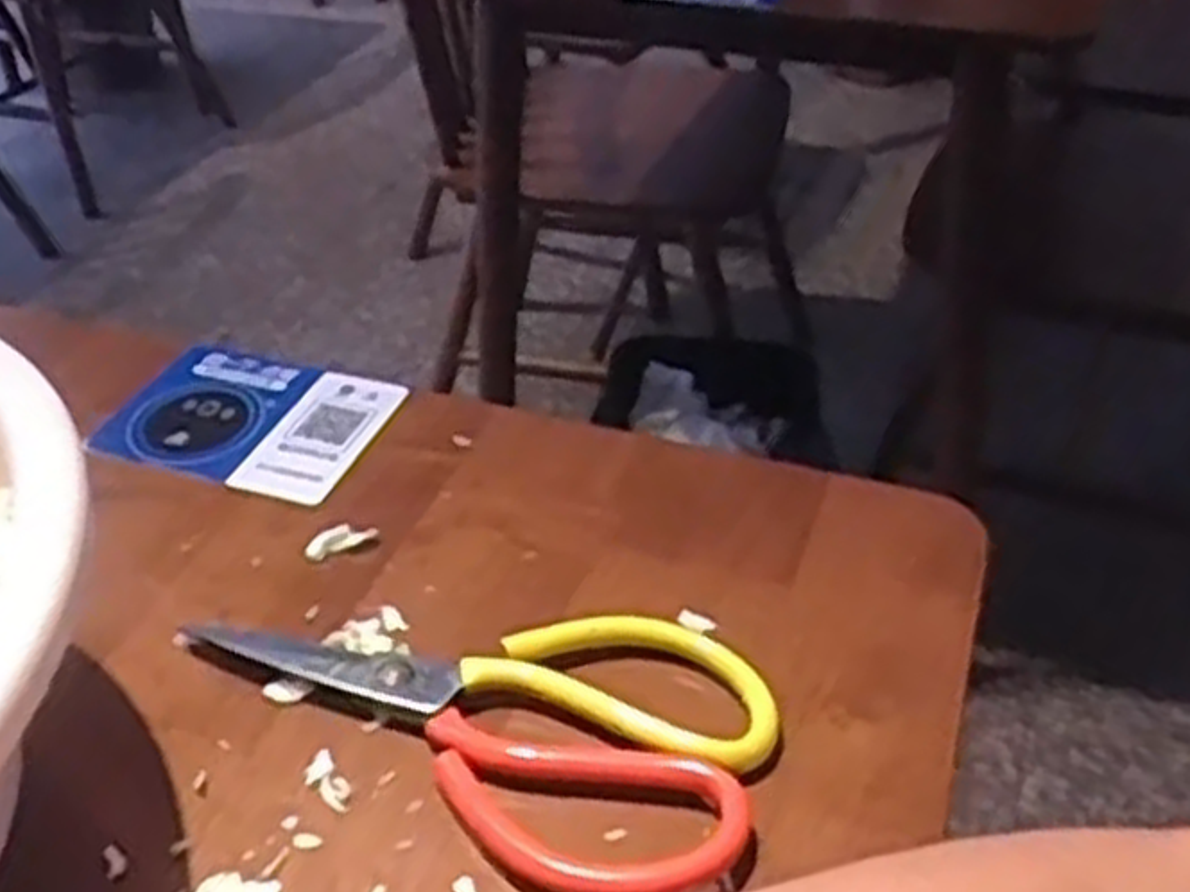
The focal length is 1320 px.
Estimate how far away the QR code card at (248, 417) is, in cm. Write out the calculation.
Opposite edges: (88, 445), (408, 392)
Physical size ≈ 15.3 cm
Apparent size = sqrt((408 - 88)^2 + (445 - 392)^2) = 324 px
Distance from the camera = focal length * physical size / apparent size = 1320 * 15.3 / 324 = 62.3 cm
